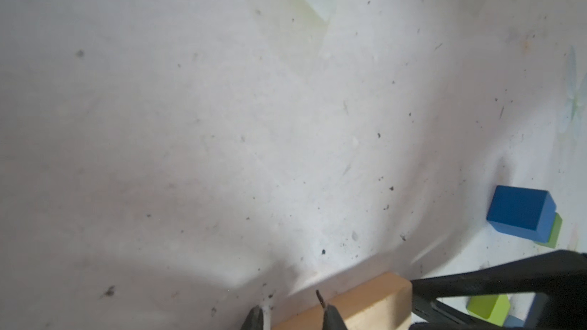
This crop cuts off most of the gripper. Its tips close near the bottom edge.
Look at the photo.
Measure the gap from the fingertips to the green cube near column 489, row 306. Use mm. Roughly is fine. Don't use digits.
Answer: one hundred eighty millimetres
how far ahead of the gripper tips is the dark blue cube near column 520, row 216 along its axis
Use mm. Roughly is fine. Don't use digits.
Answer: eighty-six millimetres
If the gripper were to line up with the dark blue cube near column 520, row 216, would it shift left or right?
Answer: right
